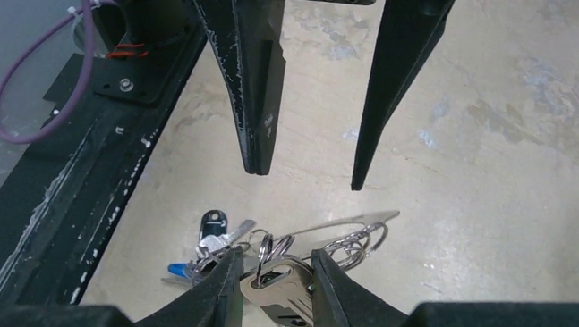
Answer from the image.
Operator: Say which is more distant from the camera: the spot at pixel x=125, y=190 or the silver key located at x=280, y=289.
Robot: the spot at pixel x=125, y=190
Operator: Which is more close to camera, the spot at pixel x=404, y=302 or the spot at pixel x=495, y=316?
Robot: the spot at pixel x=495, y=316
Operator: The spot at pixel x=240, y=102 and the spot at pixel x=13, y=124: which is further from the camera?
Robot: the spot at pixel x=13, y=124
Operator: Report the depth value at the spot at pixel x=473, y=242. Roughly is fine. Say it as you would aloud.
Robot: three hundred nineteen millimetres
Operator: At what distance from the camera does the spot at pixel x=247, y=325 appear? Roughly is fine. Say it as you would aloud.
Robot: two hundred eighty-six millimetres
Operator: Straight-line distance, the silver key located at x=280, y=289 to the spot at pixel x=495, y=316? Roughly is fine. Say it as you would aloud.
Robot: one hundred seven millimetres
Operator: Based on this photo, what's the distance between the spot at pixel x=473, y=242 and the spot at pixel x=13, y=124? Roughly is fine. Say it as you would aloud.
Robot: four hundred thirty-six millimetres
